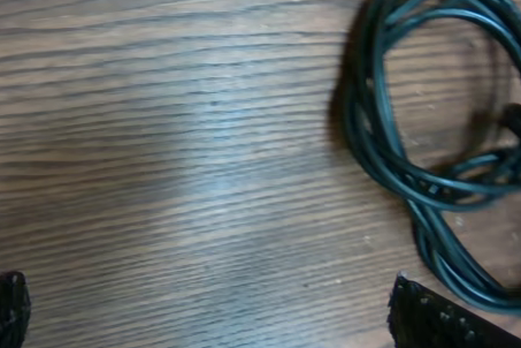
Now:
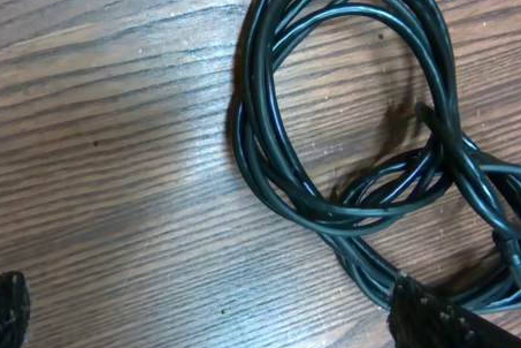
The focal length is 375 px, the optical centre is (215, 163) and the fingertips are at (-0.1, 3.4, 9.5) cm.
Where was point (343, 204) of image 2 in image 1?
[451, 178]
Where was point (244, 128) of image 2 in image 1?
[355, 108]
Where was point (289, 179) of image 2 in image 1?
[397, 155]
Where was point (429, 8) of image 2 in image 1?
out of view
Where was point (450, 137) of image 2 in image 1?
out of view
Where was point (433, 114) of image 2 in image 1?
out of view
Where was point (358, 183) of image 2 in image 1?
[449, 171]
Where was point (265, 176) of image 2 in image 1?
[376, 151]
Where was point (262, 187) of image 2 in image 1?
[373, 160]
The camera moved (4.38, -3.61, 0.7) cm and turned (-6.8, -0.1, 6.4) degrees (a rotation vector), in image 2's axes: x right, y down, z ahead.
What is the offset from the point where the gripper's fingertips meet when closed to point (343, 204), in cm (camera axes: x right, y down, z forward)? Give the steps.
Match in image 1: (451, 178)
Lens distortion: small
Without the rotation = (451, 178) rotated by (6.8, 0.1, -6.4) degrees = (451, 107)
Shift in x = 451 - 343 = 108 px
Pixels from centre = 451 - 215 = 236 px
Depth = (focal length × move right - pixels from centre × move ahead) / shift = (375 × 4.38 - 236 × 0.7) / 108 = (1642.5 - 165.2) / 108 = 1477.3 / 108 = 13.7 cm
Right of the camera = (x - centre x) × depth / focal length = (343 - 215) × 13.7 / 375 = 4.7 cm
Down from the camera = (y - centre y) × depth / focal length = (204 - 163) × 13.7 / 375 = 1.5 cm
Offset = (right, down, depth) - fingertips = (4.7, 1.5, 13.7) - (-0.1, 3.4, 9.5) = (4.8, -1.9, 4.2) cm
If I closed now, would that point be between the fingertips? no
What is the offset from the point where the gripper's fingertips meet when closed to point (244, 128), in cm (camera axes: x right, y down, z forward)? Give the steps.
Match in image 1: (355, 108)
Lens distortion: small
Without the rotation = (355, 108) rotated by (6.8, 0.1, -6.4) degrees = (350, 46)
Shift in x = 350 - 244 = 106 px
Pixels from centre = 350 - 215 = 135 px
Depth = (focal length × move right - pixels from centre × move ahead) / shift = (375 × 4.38 - 135 × 0.7) / 106 = (1642.5 - 94.5) / 106 = 1548 / 106 = 14.6 cm
Right of the camera = (x - centre x) × depth / focal length = (244 - 215) × 14.6 / 375 = 1.1 cm
Down from the camera = (y - centre y) × depth / focal length = (128 - 163) × 14.6 / 375 = -1.4 cm
Offset = (right, down, depth) - fingertips = (1.1, -1.4, 14.6) - (-0.1, 3.4, 9.5) = (1.2, -4.8, 5.1) cm
If I closed now, would that point be between the fingertips? no
